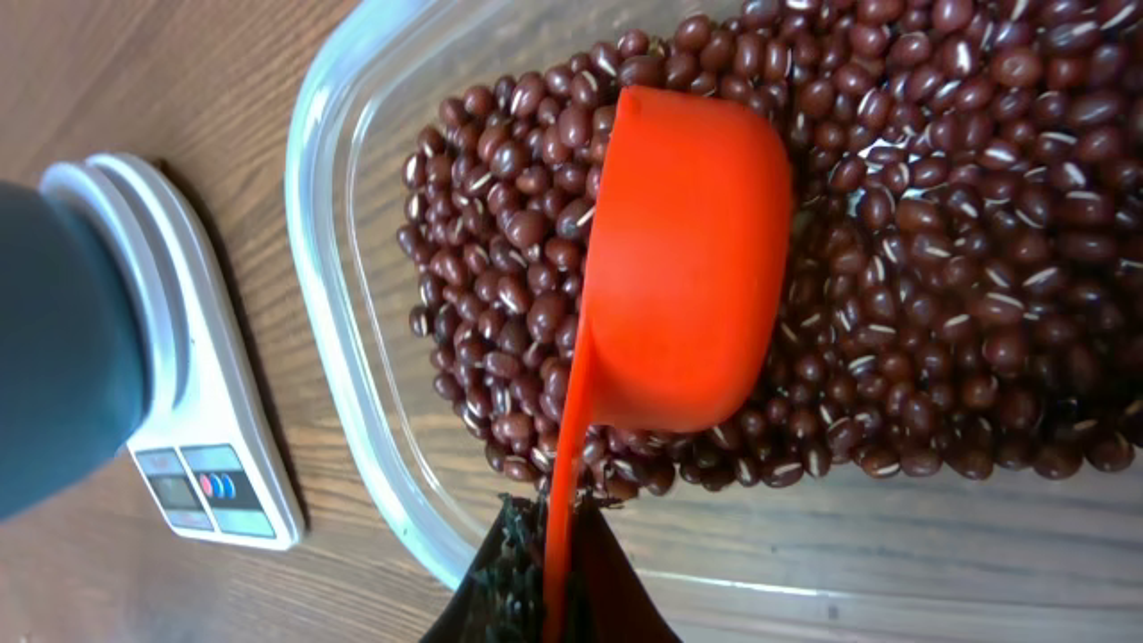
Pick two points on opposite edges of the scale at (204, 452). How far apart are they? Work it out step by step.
Actual span ≈ 21.6 cm
Edges: (104, 154), (235, 543)
Span in the image = √((235 − 104)² + (543 − 154)²) = 410 px
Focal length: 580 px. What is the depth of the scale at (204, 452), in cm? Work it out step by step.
Depth = focal length × actual span / span in the image = 580 × 21.6 / 410 = 30.6 cm
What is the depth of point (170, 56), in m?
0.279
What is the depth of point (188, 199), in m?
0.298
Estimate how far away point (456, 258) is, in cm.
13.2
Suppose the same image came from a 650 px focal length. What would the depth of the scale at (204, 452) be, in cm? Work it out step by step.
Depth = focal length × actual span / span in the image = 650 × 21.6 / 410 = 34.2 cm
